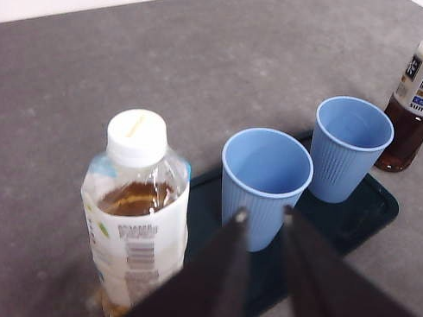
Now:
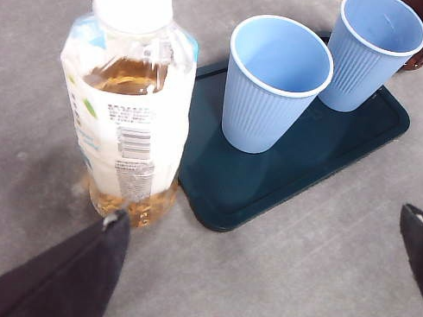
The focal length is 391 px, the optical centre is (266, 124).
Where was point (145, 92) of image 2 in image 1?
[148, 213]
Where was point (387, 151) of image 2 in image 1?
[380, 238]
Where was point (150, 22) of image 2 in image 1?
[150, 158]
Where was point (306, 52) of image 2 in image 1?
[288, 156]
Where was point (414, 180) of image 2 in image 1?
[411, 265]
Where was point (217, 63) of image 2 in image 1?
[215, 170]
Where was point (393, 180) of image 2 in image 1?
[389, 266]
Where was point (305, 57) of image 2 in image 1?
[289, 160]
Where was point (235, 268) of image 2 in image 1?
out of view
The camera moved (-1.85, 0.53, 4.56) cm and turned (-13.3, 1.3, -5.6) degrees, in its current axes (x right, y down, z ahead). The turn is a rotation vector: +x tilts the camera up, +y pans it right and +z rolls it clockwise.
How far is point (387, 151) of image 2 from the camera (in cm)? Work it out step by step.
Same point in image 1: (380, 238)
Lens distortion: small
Corrected for the turn = (380, 238) rotated by (13.3, -1.3, 5.6) degrees = (359, 153)
Parallax in x = 359 - 387 = -28 px
Pixels from centre = 359 - 266 = 93 px
Depth = (focal length × move right - pixels from centre × move ahead) / parallax = (391 × (-1.85) - 93 × 4.56) / (-28) = (-723.35 - 424.08) / (-28) = -1147.43 / (-28) = 41.0 cm
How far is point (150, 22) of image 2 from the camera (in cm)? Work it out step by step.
Same point in image 1: (150, 158)
Lens distortion: small
Corrected for the turn = (150, 158) rotated by (13.3, -1.3, 5.6) degrees = (141, 55)
Parallax in y = 55 - 22 = 33 px
Pixels from centre = 55 - 124 = -69 px
Depth = (focal length × move down - pixels from centre × move ahead) / parallax = (391 × 0.53 - (-69) × 4.56) / 33 = (207.23 - (-314.64)) / 33 = 521.87 / 33 = 15.8 cm
